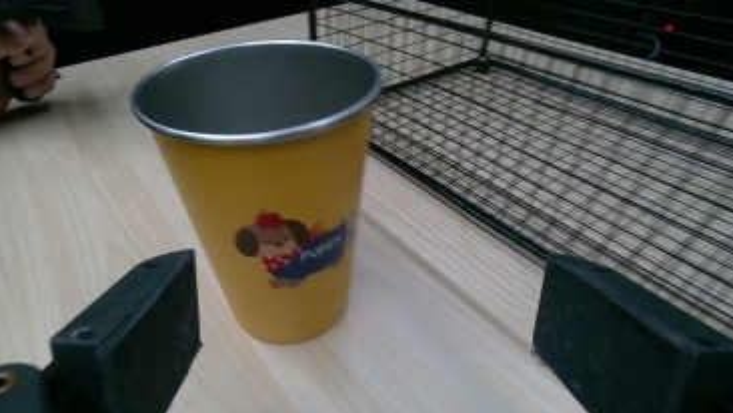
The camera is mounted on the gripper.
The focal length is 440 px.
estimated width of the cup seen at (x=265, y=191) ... 6.9 centimetres
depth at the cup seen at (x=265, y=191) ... 13.7 centimetres
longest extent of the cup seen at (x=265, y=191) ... 11.1 centimetres
